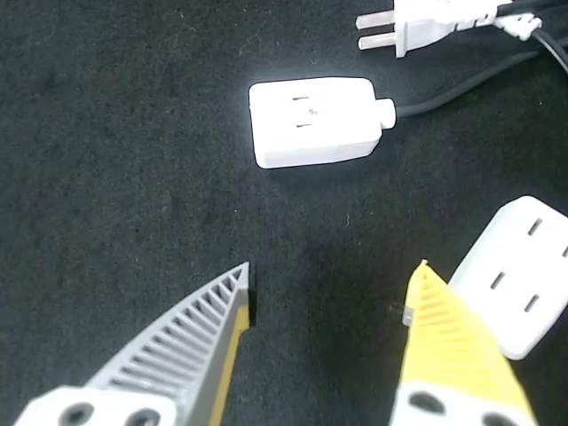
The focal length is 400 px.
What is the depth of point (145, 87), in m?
0.19
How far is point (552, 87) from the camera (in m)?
0.16
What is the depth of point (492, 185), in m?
0.16
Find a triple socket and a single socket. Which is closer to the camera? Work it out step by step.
Triple socket: pixel (519, 276), depth ≈ 13.0 cm
Single socket: pixel (311, 122), depth ≈ 15.3 cm
Depths: 13.0 < 15.3
Closer: triple socket
